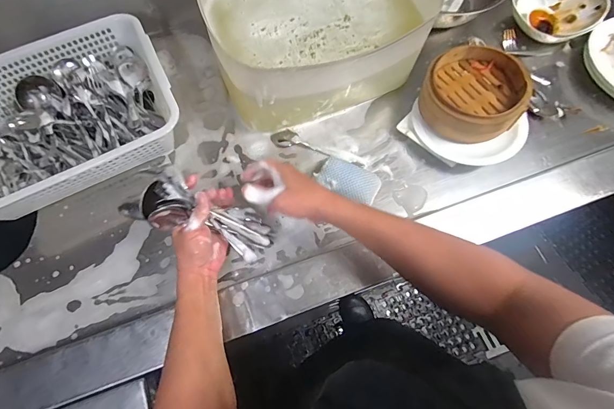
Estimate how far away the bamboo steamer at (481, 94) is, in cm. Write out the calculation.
Edges: (418, 95), (531, 95)
Physical span ≈ 19.7 cm
Apparent span = 531 - 418 = 113 px
Focal length ≈ 340 px
Depth = focal length × physical span / apparent span = 340 × 19.7 / 113 = 59.3 cm
